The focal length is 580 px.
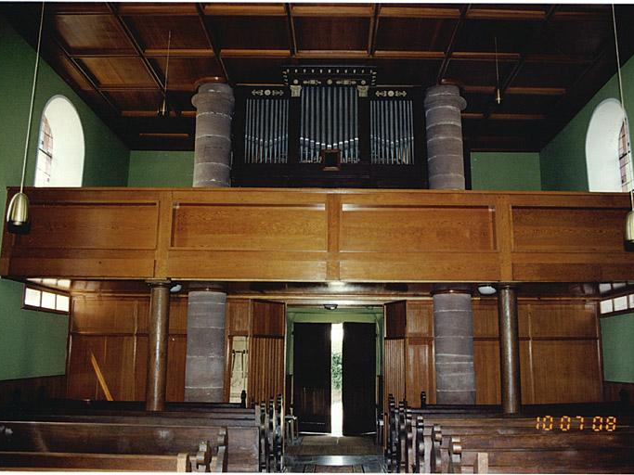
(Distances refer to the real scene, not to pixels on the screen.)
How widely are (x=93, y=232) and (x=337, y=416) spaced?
12233 millimetres

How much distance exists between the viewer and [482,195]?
8.51 metres

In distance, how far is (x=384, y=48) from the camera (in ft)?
33.0

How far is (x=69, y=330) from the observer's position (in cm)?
1181

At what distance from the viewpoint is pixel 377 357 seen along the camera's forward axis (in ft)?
55.5

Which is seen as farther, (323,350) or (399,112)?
(323,350)

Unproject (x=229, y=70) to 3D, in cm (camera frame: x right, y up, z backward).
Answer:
(-161, 310, -1072)

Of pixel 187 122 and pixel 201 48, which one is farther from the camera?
pixel 187 122

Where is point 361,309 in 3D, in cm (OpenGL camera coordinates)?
(127, -204, -1646)

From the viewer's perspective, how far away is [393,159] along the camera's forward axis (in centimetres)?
1089

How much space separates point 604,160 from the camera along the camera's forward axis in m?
11.0

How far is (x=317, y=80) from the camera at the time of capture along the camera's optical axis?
35.6ft

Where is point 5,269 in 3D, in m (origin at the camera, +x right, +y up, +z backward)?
(-4.52, -0.46, -8.44)

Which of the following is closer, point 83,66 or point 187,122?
point 83,66

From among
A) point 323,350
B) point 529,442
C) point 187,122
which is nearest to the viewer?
point 529,442

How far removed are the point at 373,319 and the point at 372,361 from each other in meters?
1.23

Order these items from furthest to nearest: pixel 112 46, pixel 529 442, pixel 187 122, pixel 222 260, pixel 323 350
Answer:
pixel 323 350 → pixel 187 122 → pixel 112 46 → pixel 222 260 → pixel 529 442

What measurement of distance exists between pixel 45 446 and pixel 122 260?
9.17 ft

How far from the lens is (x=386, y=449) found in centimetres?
1036

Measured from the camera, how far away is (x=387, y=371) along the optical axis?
1244 cm

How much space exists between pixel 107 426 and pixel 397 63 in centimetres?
763

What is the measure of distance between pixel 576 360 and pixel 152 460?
9.38m

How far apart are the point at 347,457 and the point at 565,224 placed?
20.9 feet
